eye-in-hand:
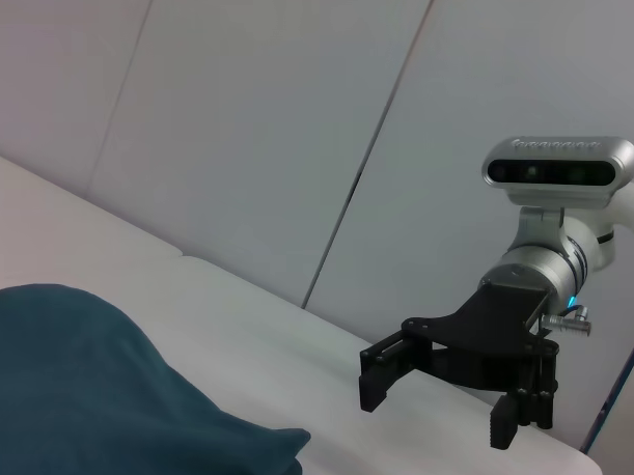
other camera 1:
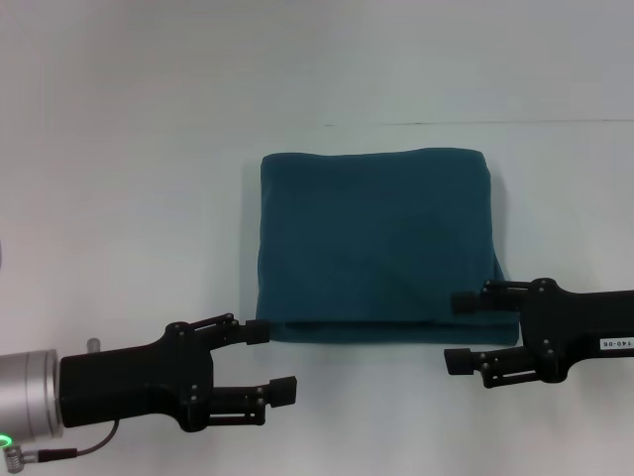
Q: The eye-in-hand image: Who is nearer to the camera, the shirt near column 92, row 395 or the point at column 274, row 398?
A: The shirt near column 92, row 395
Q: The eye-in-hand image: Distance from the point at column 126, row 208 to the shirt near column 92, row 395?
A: Roughly 22.3 in
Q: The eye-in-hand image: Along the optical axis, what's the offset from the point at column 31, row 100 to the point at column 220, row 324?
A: Roughly -11.9 in
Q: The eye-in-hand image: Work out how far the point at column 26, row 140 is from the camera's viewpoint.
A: Roughly 39.9 in
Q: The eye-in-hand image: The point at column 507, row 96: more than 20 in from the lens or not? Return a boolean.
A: True
